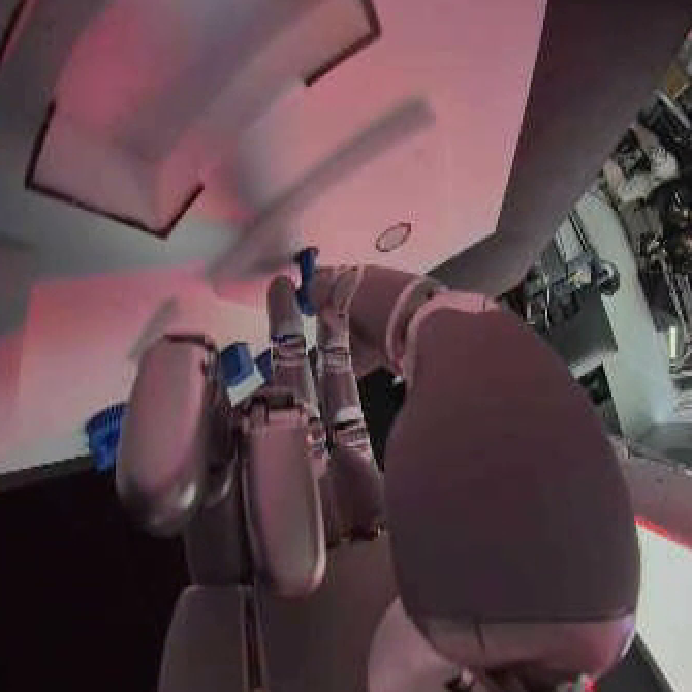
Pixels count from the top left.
Looking through the camera, point (546, 135) is about 12.0cm away.
The camera sees point (540, 286) at a depth of 116.5cm.
Point (168, 323) and point (248, 337) are 6.0cm apart.
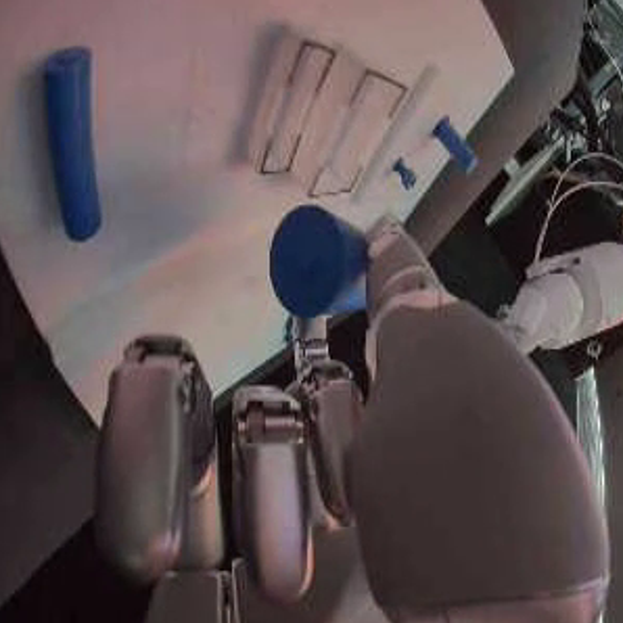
Looking through the camera, point (540, 145) is about 119.0cm away.
The camera sees point (569, 281) at a depth of 27.5cm.
Point (569, 281) and point (279, 51) are 40.3cm apart.
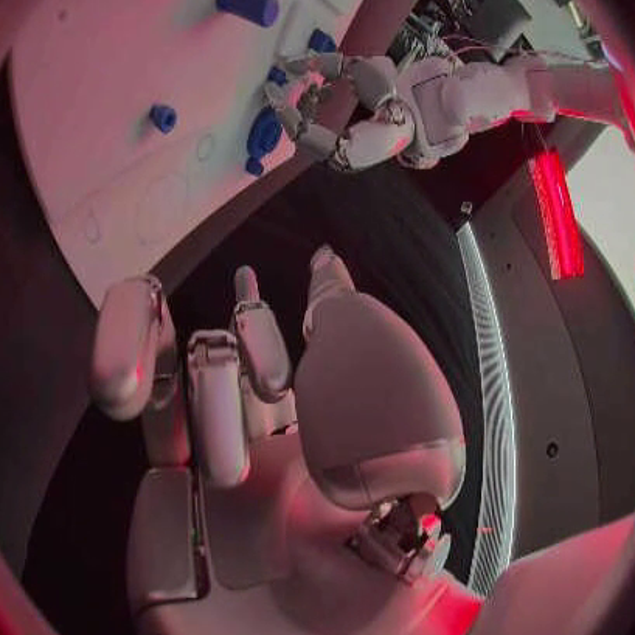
Looking through the camera, point (148, 263) is about 16.7cm away.
The camera sees point (239, 160) at a depth of 22.3cm.
Point (148, 263) and point (129, 185) are 8.4cm apart.
